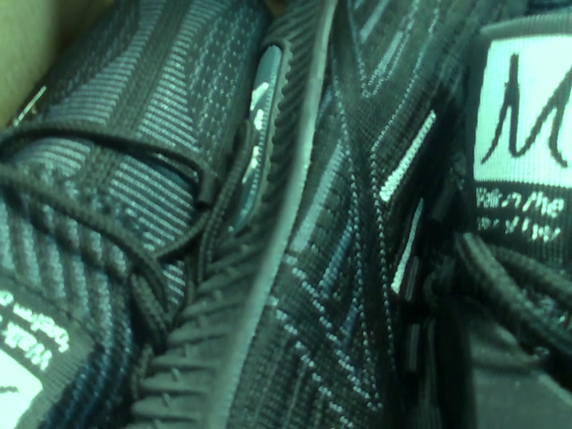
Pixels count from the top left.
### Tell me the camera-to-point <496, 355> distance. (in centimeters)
Around 8.1 cm

